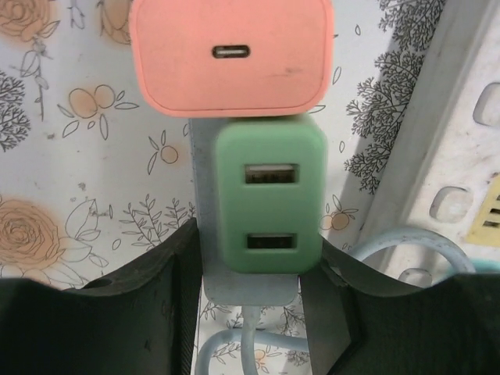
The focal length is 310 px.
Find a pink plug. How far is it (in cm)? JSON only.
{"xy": [230, 55], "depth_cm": 6.5}
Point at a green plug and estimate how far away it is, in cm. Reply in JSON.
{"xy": [269, 195], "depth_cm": 7.4}
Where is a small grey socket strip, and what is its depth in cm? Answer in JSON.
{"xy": [250, 287], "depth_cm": 13.7}
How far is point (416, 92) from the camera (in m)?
0.134
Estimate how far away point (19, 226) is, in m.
0.152
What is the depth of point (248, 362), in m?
0.170
